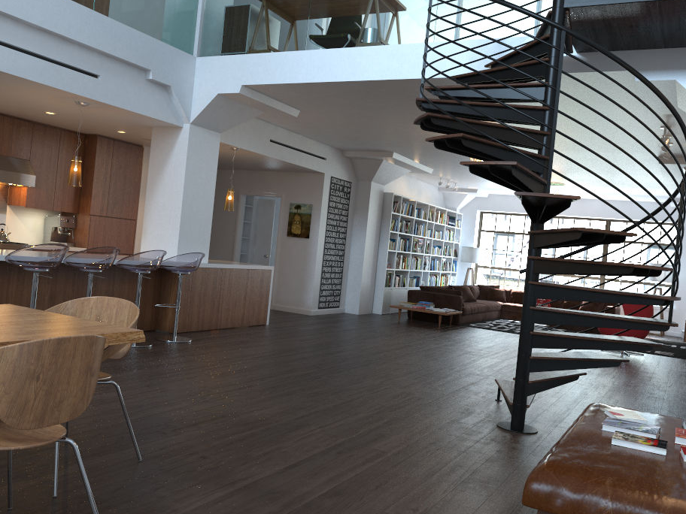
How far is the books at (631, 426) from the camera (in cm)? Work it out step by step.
Opposite edges: (602, 423), (659, 432)
Actual size ~ 29.0 cm
Size in pixels = sqrt((659 - 602)**2 + (432 - 423)**2) = 58 px
Focal length ~ 670 px
Distance from the camera = focal length * actual size / size in pixels = 670 * 29.0 / 58 = 335.0 cm
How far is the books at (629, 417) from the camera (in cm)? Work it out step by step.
Opposite edges: (604, 411), (648, 420)
Actual size ~ 24.2 cm
Size in pixels = sqrt((648 - 604)**2 + (420 - 411)**2) = 45 px
Distance from the camera = focal length * actual size / size in pixels = 670 * 24.2 / 45 = 360.3 cm
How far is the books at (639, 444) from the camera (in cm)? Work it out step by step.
Opposite edges: (612, 436), (666, 448)
Actual size ~ 25.3 cm
Size in pixels = sqrt((666 - 612)**2 + (448 - 436)**2) = 55 px
Distance from the camera = focal length * actual size / size in pixels = 670 * 25.3 / 55 = 308.2 cm
